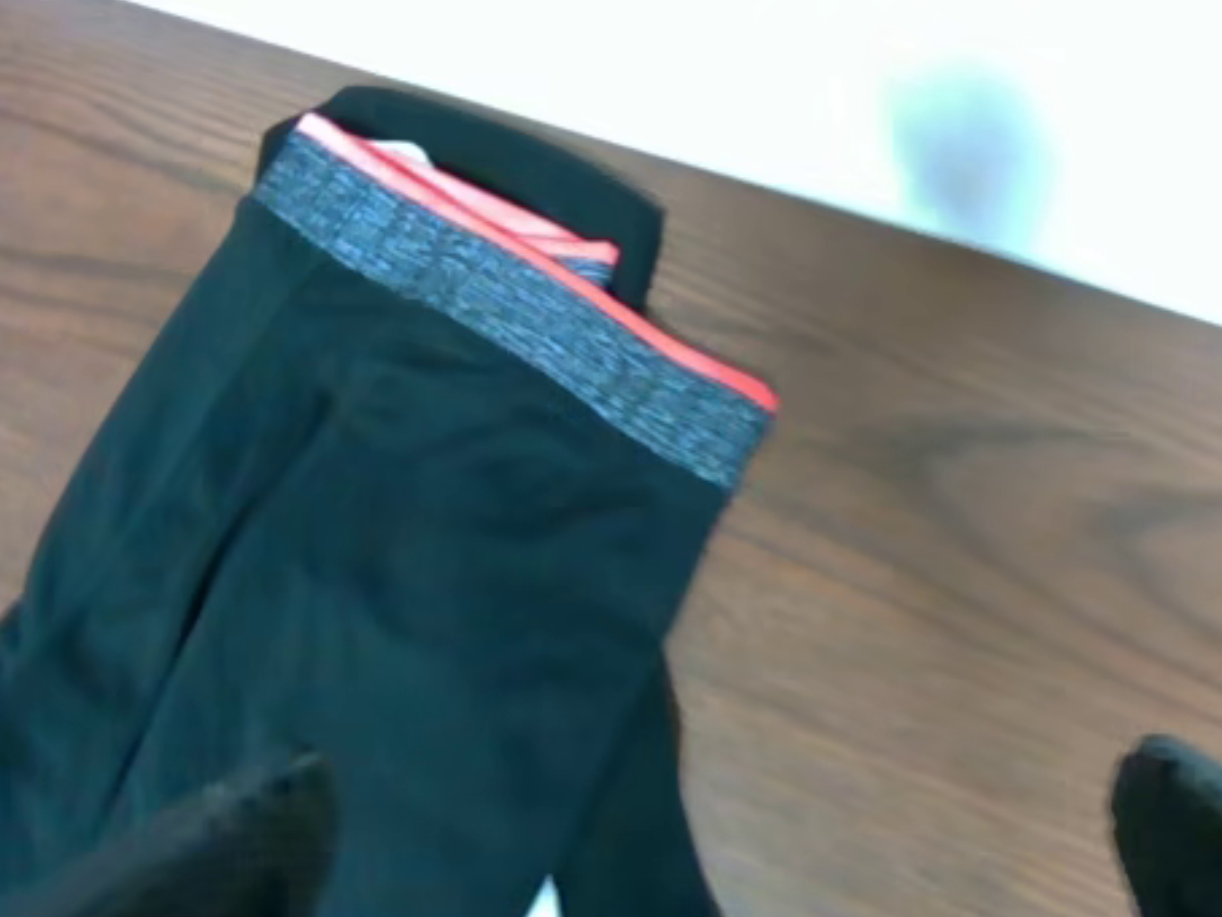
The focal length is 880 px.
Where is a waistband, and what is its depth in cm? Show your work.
Location: (376, 217)
Opposite edges: (277, 155), (754, 446)
Apparent span = sqrt((754 - 277)^2 + (446 - 155)^2) = 559 px
Physical span: about 22.5 cm
Depth = focal length * physical span / apparent span = 880 * 22.5 / 559 = 35.4 cm
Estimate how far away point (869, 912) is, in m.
0.30
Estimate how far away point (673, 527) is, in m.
0.33
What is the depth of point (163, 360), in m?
0.34
